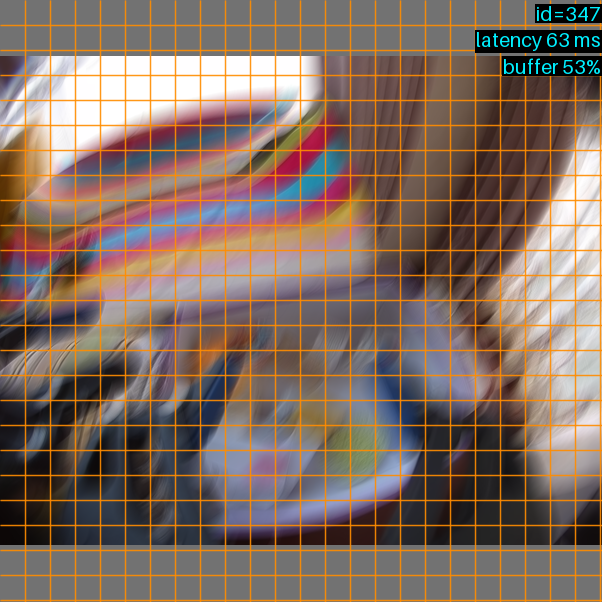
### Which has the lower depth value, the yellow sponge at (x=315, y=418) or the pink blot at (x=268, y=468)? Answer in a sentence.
It looks like the pink blot is nearer.

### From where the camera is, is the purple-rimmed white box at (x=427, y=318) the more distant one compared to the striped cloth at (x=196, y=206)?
Nope.

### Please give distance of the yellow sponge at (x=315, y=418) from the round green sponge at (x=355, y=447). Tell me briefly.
About 8.6 cm.

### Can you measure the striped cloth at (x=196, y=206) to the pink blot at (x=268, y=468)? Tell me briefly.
Approximately 42.3 cm.

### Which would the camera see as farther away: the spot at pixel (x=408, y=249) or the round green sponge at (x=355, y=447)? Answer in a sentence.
The spot at pixel (x=408, y=249) is further away.

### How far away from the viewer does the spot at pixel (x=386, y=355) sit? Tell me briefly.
Approximately 10.5 cm.

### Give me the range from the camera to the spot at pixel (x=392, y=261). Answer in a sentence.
I'd estimate 96.8 cm.

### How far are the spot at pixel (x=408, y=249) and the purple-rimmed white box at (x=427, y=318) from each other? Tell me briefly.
77.0 cm

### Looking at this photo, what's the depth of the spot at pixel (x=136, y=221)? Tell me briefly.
35.8 cm, roughly.

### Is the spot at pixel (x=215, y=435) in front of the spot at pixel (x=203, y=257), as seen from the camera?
Yep.

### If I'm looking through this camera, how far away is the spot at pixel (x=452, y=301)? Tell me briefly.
Approximately 84.3 cm.

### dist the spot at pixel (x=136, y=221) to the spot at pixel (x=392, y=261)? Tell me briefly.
Best guess: 95.2 cm.

